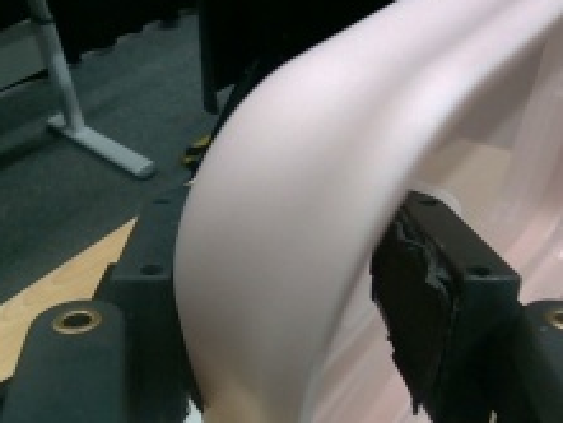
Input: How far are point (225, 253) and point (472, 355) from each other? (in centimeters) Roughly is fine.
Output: I get 4 cm.
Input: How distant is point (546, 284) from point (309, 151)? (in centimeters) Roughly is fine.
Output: About 24 cm, straight-line.
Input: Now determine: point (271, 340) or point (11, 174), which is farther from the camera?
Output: Point (11, 174) is the more distant one.
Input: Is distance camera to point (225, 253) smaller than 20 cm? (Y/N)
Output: Y
